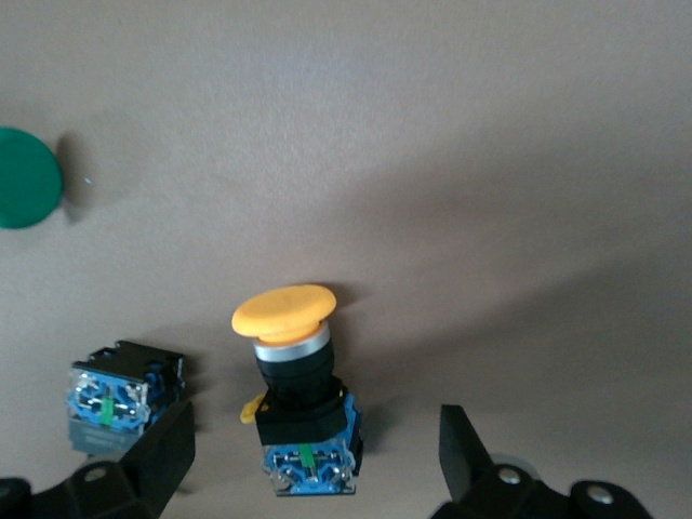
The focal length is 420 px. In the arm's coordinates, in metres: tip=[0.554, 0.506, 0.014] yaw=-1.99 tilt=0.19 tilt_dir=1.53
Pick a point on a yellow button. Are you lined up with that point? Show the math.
Yellow button: at (293, 384)
Spot straight below the gripper: (321, 413)
Error right in the picture ~ -0.007 m
Error up in the picture ~ 0.018 m
Picture right, in the arm's axes = (cos(yaw), sin(yaw)) = (cos(-1.99), sin(-1.99)) = (-0.407, -0.913)
Picture up, in the arm's axes = (-sin(yaw), cos(yaw)) = (0.913, -0.407)
Move = error right * picture right + error up * picture up = -0.007 * (-0.407, -0.913) + 0.018 * (0.913, -0.407) = (0.019, -0.001) m
Goal = tip + move = (0.554, 0.506) + (0.019, -0.001) = (0.573, 0.505) m
Length of the move = sqrt(0.019**2 + (-0.001)**2) = 0.019 m
Lined up (within 0.02 m)? 0.019 < 0.02, so yes
